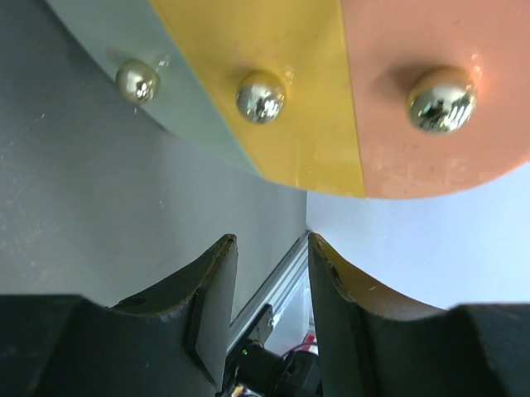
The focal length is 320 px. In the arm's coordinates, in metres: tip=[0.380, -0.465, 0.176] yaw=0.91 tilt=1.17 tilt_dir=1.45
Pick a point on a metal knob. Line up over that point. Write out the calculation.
Metal knob: at (442, 97)
Going straight down, the gripper lands at: (67, 191)
Offset right in the picture ≈ 0.009 m
Offset up in the picture ≈ 0.064 m
Picture right, in the arm's axes = (cos(yaw), sin(yaw)) = (cos(0.91), sin(0.91)) = (0.614, 0.790)
Picture up, in the arm's axes = (-sin(yaw), cos(yaw)) = (-0.790, 0.614)
Move = offset right × picture right + offset up × picture up = 0.009 × (0.614, 0.790) + 0.064 × (-0.790, 0.614) = (-0.045, 0.046) m
Target = tip + move = (0.380, -0.465) + (-0.045, 0.046) = (0.335, -0.419) m
Distance to move = √((-0.045)² + 0.046²) = 0.064 m
Lined up before moving (within 0.02 m)? 0.064 ≥ 0.02, so no
